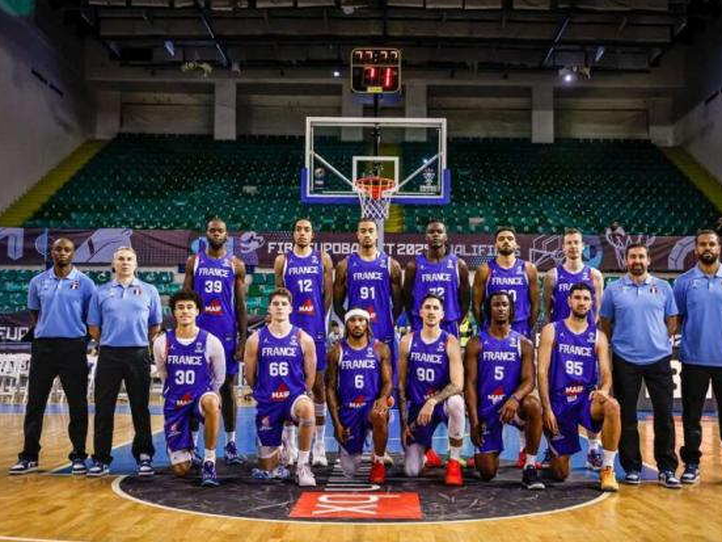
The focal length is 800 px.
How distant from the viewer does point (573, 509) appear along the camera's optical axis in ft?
16.9

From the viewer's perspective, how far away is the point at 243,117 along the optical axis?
1216 inches

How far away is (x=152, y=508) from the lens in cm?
518

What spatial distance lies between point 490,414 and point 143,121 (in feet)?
89.8

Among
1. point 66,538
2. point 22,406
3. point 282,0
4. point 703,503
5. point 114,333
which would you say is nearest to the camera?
point 66,538

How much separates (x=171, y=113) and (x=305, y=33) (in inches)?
328

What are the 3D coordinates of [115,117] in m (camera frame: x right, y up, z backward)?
(-9.26, 5.80, -30.52)

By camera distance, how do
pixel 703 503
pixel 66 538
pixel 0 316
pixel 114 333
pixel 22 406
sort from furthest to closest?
pixel 0 316 → pixel 22 406 → pixel 114 333 → pixel 703 503 → pixel 66 538

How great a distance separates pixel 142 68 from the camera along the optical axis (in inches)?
1145

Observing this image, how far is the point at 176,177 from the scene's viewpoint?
26283 mm

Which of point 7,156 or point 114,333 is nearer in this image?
point 114,333

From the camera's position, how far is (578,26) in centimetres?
2464

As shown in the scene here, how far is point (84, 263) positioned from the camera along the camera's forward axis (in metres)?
18.9

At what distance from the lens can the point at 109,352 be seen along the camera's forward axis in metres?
6.62

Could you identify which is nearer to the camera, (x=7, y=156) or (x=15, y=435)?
(x=15, y=435)

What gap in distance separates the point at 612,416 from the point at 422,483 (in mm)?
1518

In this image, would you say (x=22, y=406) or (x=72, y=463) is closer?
(x=72, y=463)

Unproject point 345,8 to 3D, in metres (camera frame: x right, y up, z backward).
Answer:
(-0.44, 7.36, -22.39)

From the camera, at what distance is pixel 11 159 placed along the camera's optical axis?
77.9 feet

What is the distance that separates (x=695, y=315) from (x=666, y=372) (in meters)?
0.54

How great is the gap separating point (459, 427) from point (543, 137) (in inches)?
969

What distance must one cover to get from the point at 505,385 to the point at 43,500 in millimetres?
3451

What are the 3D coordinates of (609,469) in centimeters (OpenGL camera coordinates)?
(185, -147, -585)
